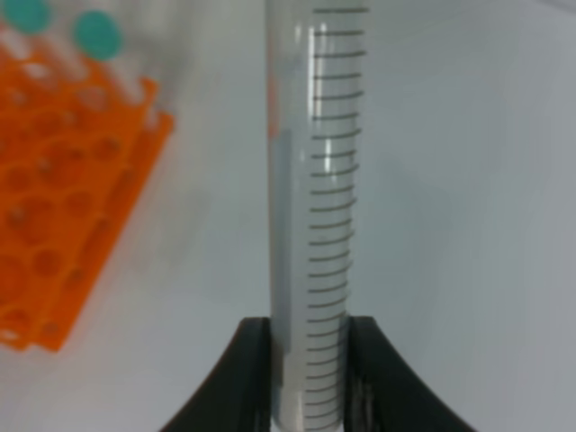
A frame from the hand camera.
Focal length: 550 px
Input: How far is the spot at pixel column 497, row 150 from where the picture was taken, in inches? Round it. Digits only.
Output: 15
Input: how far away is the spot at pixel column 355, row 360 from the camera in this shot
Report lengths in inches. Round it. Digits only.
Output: 4
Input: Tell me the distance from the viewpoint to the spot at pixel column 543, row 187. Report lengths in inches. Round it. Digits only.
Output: 15
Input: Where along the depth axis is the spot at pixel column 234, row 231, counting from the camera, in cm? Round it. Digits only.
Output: 36
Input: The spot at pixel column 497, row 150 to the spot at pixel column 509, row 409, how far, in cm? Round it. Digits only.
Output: 17
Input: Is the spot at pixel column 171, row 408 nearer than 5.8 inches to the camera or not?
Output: No
